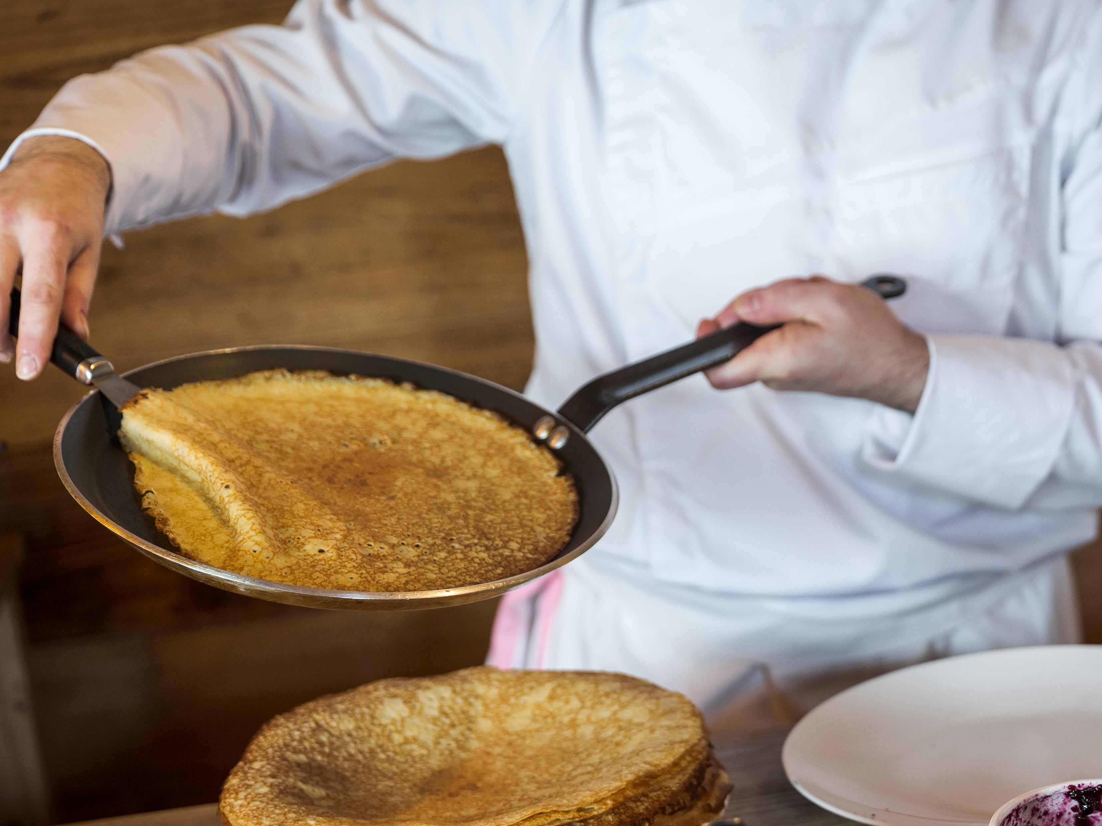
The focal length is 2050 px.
1. How much distance separates the camera from the white apron at (769, 632) in feet?
4.6 feet
2. What is the depth value of the white serving plate at (1028, 731) in feet?
3.8 feet
3. Tell me the distance from the viewpoint to pixel (102, 103). (in feet)
4.1 feet
4. pixel (388, 186) further from lens than pixel (1087, 698)
Yes or no?
yes
